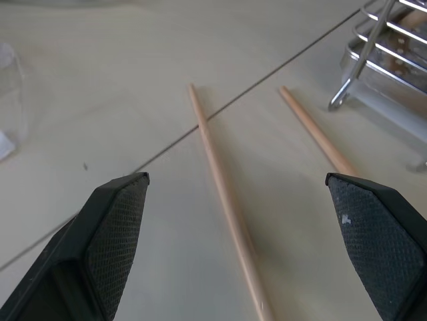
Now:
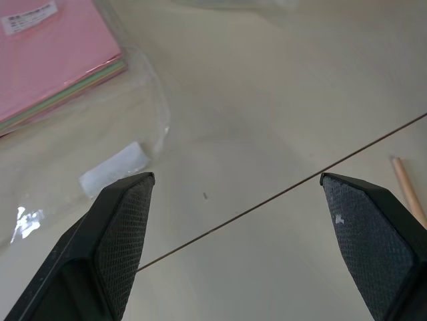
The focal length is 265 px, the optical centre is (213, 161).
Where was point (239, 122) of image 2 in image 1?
[121, 90]
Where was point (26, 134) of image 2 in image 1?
out of view
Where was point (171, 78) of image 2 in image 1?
[45, 66]
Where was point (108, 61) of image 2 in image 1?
out of view
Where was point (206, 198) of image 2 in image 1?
[85, 168]
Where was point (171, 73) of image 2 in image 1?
[45, 62]
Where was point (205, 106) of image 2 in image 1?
[83, 83]
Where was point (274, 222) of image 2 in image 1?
[167, 173]
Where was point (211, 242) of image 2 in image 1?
hidden
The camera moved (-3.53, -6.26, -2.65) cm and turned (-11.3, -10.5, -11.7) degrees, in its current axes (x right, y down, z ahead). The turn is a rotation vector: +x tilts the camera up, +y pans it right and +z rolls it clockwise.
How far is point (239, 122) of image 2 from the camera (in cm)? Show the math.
Match in image 1: (121, 90)
Lens distortion: small
With the camera's turn undone = (121, 90) rotated by (11.3, 10.5, 11.7) degrees = (189, 21)
Shift in y = 21 - 122 = -101 px
Pixels from centre = 21 - 161 = -140 px
Depth = (focal length * move down - pixels from centre * move ahead) / shift = (265 * (-6.26) - (-140) * (-2.65)) / (-101) = (-1658.9 - 371) / (-101) = -2029.9 / (-101) = 20.1 cm
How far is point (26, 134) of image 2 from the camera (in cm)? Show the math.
Match in image 1: out of view, so can't triangulate
Depth: about 22.2 cm
